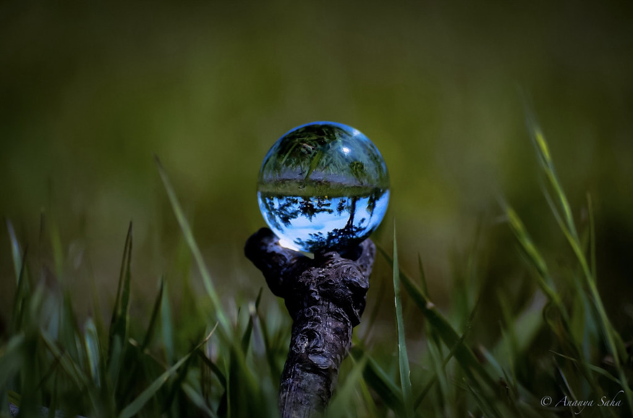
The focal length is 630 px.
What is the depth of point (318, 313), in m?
0.22
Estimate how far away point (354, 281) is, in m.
0.22
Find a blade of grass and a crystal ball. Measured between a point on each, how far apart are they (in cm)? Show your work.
Blade of grass: at (211, 290), depth ~ 28.3 cm
Crystal ball: at (322, 188), depth ~ 23.7 cm
Difference across the image ~ 6.7 cm
Depth difference = 28.3 - 23.7 = 4.6 cm
Total distance = sqrt(difference across the image**2 + depth difference**2) = sqrt(6.7**2 + 4.6**2) = 8.1 cm
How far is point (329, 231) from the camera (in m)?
0.24
